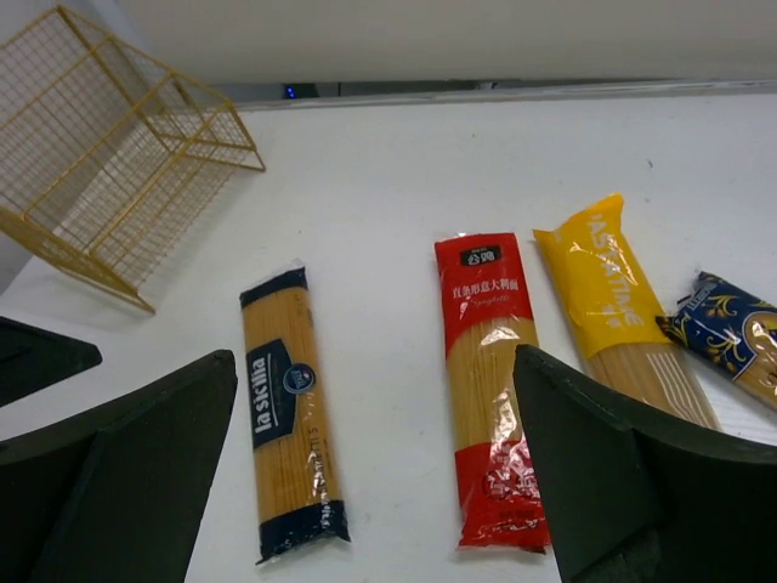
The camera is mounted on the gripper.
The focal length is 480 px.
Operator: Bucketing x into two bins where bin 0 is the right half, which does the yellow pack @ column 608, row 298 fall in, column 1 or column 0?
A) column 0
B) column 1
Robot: A)
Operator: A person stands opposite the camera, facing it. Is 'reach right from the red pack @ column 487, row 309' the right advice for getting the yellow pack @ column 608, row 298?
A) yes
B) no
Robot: B)
